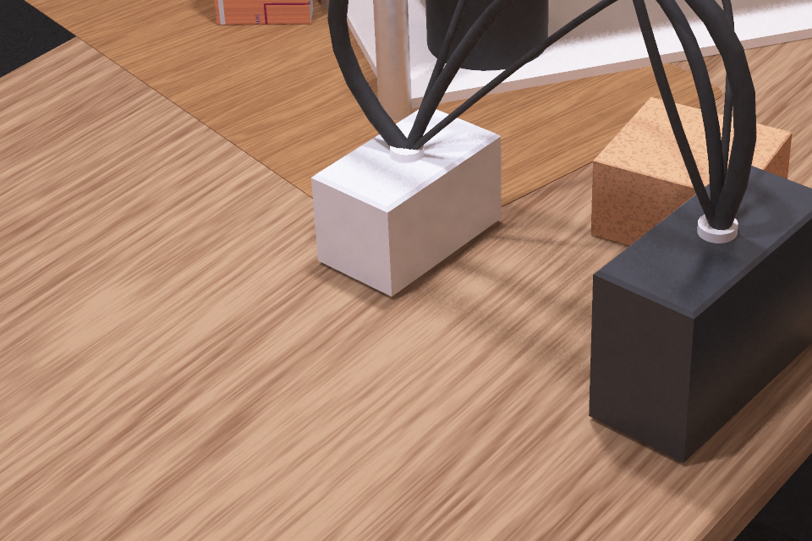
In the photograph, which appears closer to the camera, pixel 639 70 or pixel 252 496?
pixel 252 496

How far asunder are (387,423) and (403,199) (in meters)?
0.126

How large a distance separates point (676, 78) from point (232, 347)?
0.371m

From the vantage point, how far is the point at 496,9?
35.83 inches

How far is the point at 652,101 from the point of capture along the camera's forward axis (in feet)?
3.407

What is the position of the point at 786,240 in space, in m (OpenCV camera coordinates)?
(0.179, -0.014, 0.857)

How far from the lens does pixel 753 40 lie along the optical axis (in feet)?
3.876

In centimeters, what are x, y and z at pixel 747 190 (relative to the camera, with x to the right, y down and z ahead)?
(16.7, -3.9, 88.9)

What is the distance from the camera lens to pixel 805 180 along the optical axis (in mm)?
1057

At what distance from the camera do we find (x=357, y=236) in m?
0.971

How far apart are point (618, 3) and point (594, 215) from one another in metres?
0.264

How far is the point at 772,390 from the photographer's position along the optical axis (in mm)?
906

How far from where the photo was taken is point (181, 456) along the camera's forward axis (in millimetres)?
881

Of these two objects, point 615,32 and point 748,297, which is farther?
point 615,32

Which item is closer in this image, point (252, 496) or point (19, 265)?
point (252, 496)

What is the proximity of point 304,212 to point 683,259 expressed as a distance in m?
0.279

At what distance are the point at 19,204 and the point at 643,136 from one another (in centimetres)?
36.4

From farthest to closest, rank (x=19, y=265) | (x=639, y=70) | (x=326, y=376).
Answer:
1. (x=639, y=70)
2. (x=19, y=265)
3. (x=326, y=376)

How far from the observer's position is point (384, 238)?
0.956 metres

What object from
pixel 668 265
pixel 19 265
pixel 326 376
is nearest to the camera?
pixel 668 265

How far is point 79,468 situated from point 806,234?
36.7 centimetres

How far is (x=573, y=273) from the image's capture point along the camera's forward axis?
99.2cm

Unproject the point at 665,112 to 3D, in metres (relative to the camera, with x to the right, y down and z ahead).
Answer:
(0.146, -0.089, 1.028)
